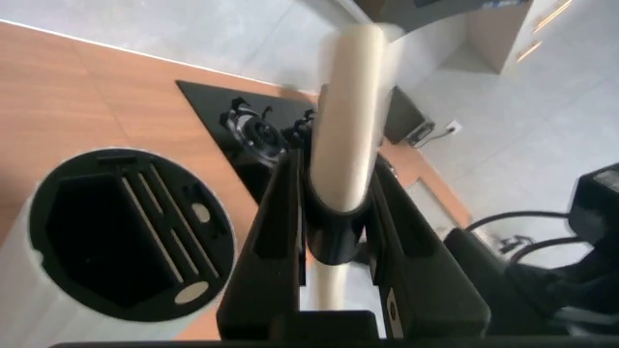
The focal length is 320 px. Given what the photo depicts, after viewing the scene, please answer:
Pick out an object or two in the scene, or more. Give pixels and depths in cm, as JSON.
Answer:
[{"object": "black hob", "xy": [242, 126], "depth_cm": 69.1}]

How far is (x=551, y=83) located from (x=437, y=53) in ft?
1.89

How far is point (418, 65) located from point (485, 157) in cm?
61.1

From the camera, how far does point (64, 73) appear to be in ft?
1.51

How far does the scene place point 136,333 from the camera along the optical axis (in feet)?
0.57

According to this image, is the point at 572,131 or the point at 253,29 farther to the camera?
the point at 572,131

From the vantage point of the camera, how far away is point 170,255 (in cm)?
21.6

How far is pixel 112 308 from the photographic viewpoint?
6.77 inches

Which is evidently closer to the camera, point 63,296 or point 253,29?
point 63,296

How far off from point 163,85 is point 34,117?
0.785 feet

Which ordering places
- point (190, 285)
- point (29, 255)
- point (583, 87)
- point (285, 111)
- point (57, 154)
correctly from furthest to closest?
point (583, 87)
point (285, 111)
point (57, 154)
point (190, 285)
point (29, 255)

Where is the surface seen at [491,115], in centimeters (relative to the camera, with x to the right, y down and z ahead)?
(99.7, -32.8, 170.4)

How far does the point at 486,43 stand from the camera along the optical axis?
1.50 m

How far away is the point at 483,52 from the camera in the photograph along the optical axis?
1624 millimetres

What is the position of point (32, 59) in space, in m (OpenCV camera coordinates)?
(-0.385, -0.162, 0.438)

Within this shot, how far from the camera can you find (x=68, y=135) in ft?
1.36

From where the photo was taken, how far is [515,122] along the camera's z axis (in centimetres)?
165.9

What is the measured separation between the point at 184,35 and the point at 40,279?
59.2 cm
